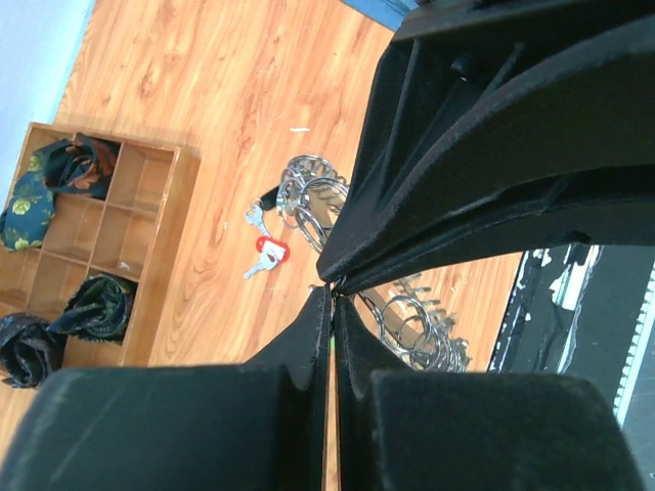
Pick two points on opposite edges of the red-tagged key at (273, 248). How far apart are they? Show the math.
Real span ≈ 4.6 cm
Edges: (256, 240), (288, 255)
Apparent span = √((288 − 256)² + (255 − 240)²) = 35 px
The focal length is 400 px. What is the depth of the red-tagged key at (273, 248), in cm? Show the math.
Depth = focal length × real span ÷ apparent span = 400 × 4.6 ÷ 35 = 52.6 cm
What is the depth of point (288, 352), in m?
0.086
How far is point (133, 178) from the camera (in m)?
0.547
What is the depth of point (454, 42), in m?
0.087
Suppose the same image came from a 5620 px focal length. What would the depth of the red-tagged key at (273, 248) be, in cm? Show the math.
Depth = focal length × real span ÷ apparent span = 5620 × 4.6 ÷ 35 = 738.6 cm
